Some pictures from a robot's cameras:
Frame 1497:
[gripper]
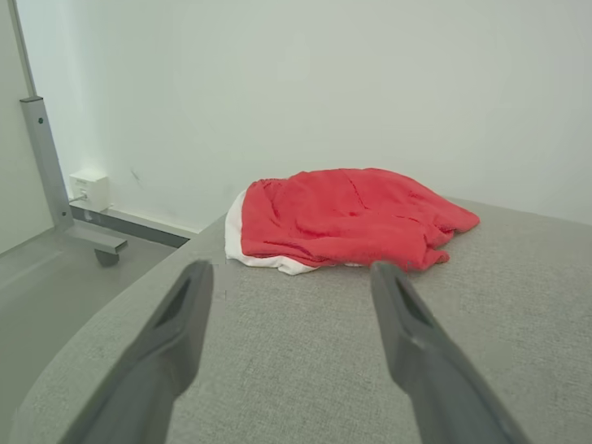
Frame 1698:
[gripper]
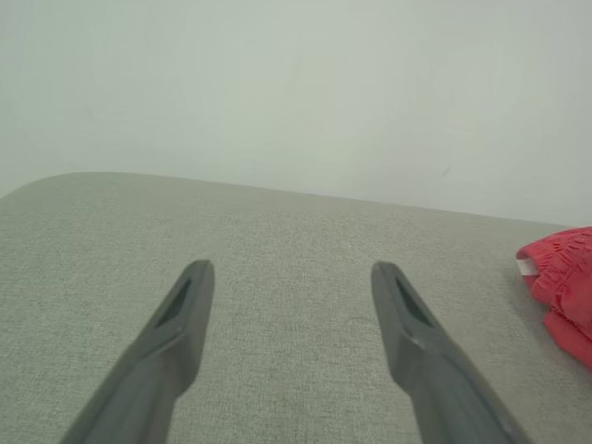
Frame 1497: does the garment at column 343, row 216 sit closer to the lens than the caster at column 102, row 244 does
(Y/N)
Y

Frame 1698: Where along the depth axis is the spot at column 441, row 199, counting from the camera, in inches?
27.4 inches

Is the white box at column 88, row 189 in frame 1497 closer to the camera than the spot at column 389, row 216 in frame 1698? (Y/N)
N

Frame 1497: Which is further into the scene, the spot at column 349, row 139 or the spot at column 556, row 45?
The spot at column 349, row 139

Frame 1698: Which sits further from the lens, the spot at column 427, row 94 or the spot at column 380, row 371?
The spot at column 427, row 94

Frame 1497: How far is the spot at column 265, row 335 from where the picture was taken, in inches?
11.7 inches

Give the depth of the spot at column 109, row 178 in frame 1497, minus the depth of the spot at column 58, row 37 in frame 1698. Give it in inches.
18.2 inches

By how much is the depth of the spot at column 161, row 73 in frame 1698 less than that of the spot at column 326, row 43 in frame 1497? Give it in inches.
4.3 inches

